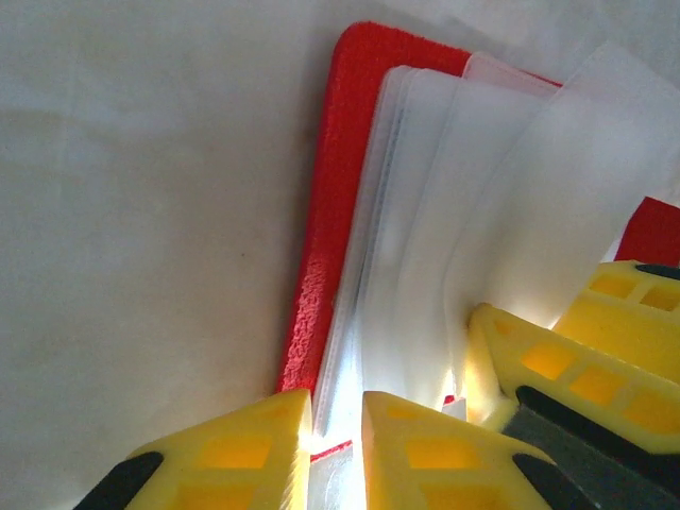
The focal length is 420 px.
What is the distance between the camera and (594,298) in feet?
0.397

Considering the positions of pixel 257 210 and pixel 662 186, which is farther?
pixel 662 186

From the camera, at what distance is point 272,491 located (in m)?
0.055

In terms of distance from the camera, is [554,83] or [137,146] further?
[554,83]

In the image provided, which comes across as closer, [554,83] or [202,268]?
[202,268]

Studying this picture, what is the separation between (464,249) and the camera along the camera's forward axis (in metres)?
0.112

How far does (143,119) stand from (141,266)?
2.4cm

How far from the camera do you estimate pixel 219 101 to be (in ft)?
0.218

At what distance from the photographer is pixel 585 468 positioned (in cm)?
8.2

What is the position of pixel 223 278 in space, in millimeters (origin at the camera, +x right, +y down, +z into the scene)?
(-21, 4, 79)

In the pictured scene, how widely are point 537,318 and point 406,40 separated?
10.1cm

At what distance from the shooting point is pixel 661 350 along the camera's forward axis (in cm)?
10.7

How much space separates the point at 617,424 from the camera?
7.9 cm

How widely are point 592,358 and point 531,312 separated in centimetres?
4.4

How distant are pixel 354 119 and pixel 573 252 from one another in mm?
105

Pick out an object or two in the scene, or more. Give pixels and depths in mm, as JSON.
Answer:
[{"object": "red cover", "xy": [329, 213], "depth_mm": 84}]

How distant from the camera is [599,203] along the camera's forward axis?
148 mm

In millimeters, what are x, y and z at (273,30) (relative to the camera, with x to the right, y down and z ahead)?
(-10, -37, 67)
